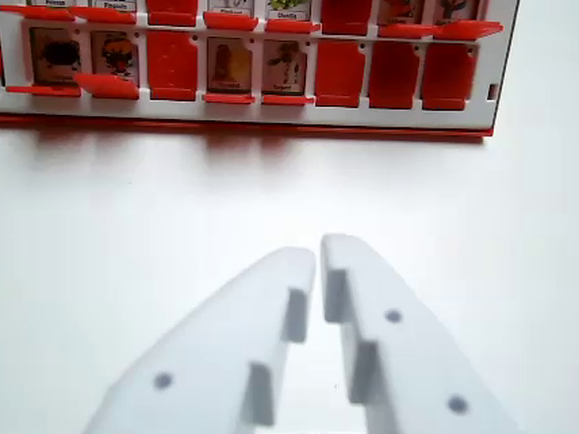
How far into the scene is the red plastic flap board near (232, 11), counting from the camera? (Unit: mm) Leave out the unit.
253
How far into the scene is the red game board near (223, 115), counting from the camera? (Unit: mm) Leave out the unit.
267
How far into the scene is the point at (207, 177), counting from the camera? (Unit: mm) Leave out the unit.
262
